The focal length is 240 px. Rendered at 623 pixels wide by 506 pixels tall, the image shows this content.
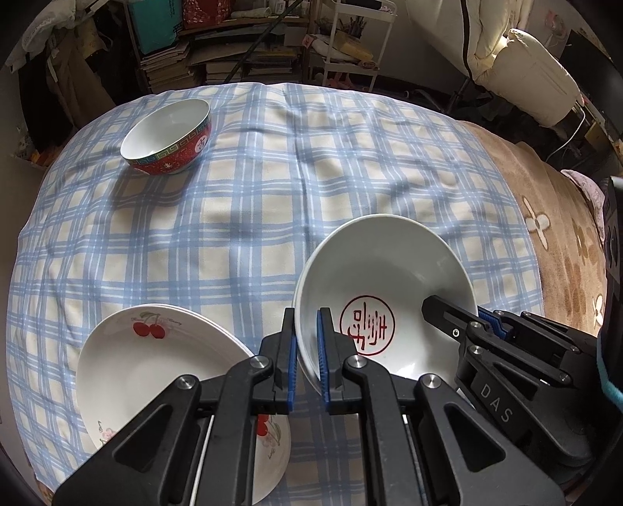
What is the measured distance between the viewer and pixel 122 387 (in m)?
0.137

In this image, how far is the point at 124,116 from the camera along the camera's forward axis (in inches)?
10.85

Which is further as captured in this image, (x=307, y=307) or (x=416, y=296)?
(x=416, y=296)

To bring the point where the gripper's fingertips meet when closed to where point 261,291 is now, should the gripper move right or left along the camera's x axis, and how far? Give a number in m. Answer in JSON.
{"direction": "left", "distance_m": 0.038}

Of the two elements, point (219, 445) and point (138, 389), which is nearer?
point (219, 445)

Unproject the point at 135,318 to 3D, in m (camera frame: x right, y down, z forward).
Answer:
(-0.132, 0.050, 0.144)

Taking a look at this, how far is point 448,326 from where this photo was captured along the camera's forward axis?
12.2cm

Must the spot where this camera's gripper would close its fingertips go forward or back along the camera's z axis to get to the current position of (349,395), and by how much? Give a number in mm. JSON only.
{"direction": "back", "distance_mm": 65}

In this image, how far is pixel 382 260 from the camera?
0.152m

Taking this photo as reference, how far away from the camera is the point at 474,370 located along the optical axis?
3.10 inches

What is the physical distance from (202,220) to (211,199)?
0.024 metres

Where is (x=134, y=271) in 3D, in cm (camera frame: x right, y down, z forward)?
(-16.4, 1.7, 18.4)

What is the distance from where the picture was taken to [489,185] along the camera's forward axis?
0.885ft

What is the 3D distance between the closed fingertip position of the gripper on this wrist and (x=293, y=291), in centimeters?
6.6

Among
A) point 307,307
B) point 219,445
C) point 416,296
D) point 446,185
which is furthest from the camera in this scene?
point 446,185

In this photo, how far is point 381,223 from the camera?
13.8cm

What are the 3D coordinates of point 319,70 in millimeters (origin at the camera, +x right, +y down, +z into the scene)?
(52, -831, 859)

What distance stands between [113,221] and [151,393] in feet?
0.577

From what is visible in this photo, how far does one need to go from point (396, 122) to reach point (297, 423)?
1.290 ft

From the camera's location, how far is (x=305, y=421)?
162mm

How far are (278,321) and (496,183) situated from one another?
0.370 meters

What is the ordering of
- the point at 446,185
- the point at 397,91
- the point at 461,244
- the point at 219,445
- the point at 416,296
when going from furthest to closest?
the point at 397,91 > the point at 446,185 > the point at 461,244 > the point at 416,296 > the point at 219,445

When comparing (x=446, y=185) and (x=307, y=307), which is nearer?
(x=307, y=307)

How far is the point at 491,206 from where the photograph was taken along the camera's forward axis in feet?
0.836

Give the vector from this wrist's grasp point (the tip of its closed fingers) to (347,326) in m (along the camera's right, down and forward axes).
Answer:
(0.025, 0.011, 0.015)

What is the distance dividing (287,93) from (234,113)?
0.321 ft

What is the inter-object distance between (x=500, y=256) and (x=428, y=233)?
0.193 meters
